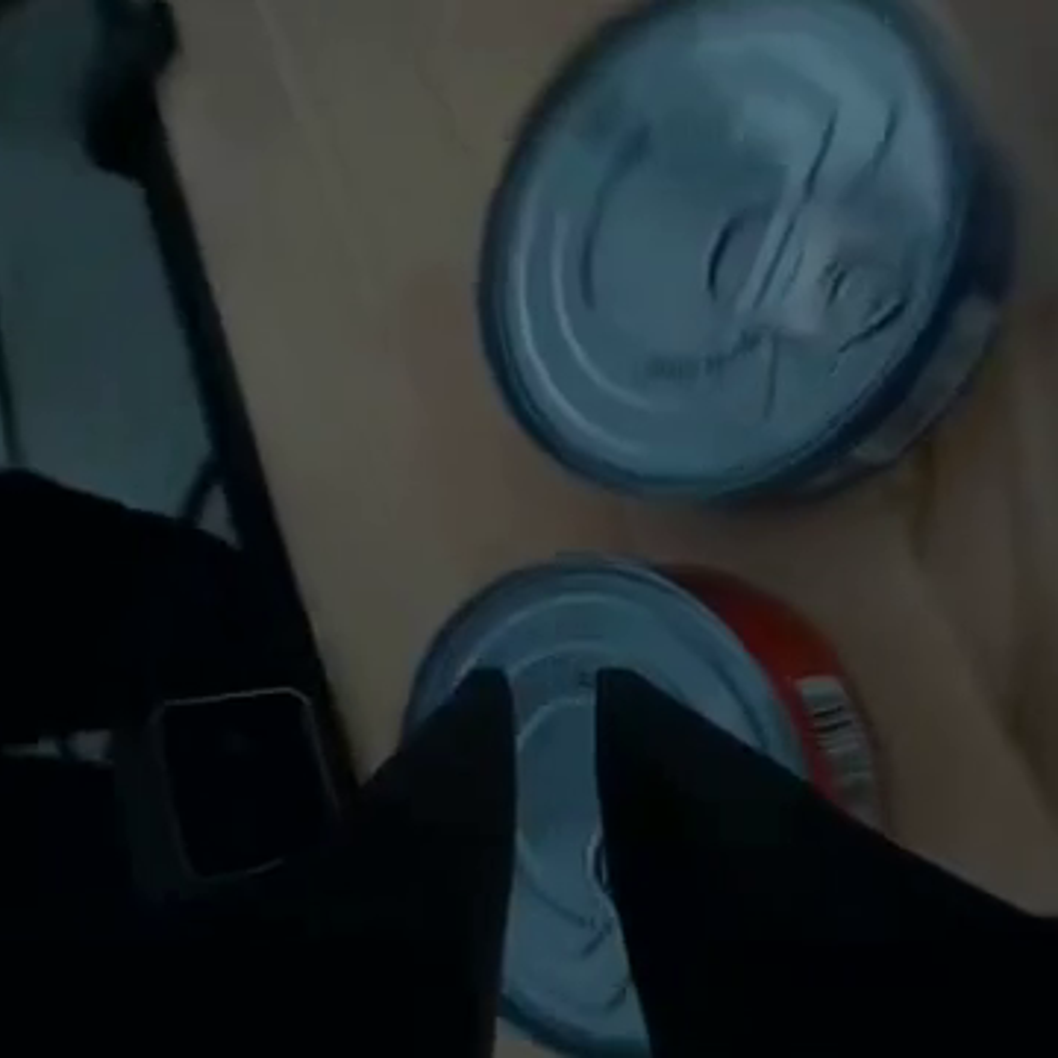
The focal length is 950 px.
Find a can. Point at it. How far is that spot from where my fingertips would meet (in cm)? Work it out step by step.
Where the fingertips would meet: at (556, 697), depth ≈ 10.9 cm
Can: at (745, 248), depth ≈ 14.6 cm
Ahead = object depth - fingertip depth = 14.6 - 10.9 = 3.7 cm
Right of the fingertips ≈ 3.3 cm
Down from the fingertips ≈ -6.3 cm
Total distance = √(ahead² + right² + down²) = √(3.7² + 3.3² + (-6.3)²) = 8.0 cm
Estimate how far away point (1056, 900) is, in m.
0.142
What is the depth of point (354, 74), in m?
0.258
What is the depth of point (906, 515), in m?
0.159
